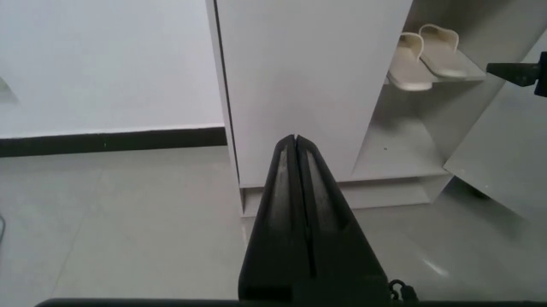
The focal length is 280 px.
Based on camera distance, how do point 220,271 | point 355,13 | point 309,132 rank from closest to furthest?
point 355,13 → point 309,132 → point 220,271

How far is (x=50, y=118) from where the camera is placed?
63.5 cm

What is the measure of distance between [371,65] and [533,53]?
0.214m

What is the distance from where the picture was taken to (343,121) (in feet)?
1.397

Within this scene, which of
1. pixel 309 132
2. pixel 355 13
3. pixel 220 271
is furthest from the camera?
pixel 220 271

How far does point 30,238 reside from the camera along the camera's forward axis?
1.903 feet

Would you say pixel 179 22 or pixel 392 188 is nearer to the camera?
pixel 179 22

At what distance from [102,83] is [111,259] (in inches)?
14.38

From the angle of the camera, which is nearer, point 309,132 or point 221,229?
point 309,132

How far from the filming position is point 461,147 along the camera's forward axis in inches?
19.36

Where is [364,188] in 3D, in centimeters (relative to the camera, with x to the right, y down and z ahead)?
(21.8, 8.0, 65.6)

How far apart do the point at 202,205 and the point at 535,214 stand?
0.615 metres

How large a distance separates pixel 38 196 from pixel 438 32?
909 millimetres

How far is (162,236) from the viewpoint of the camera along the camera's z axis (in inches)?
23.16

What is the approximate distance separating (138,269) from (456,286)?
24.83 inches

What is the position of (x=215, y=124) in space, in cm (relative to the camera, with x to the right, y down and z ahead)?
(-13.8, -7.5, 69.1)

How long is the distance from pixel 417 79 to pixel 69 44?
623 millimetres

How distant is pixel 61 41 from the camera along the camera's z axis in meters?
0.525

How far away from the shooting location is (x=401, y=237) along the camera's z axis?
0.608m

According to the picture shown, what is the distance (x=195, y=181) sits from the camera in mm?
670

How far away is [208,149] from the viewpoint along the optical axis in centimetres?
72.0

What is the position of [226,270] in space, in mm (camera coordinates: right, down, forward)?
(-89, 229, 550)

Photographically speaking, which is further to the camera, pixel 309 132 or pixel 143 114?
pixel 143 114
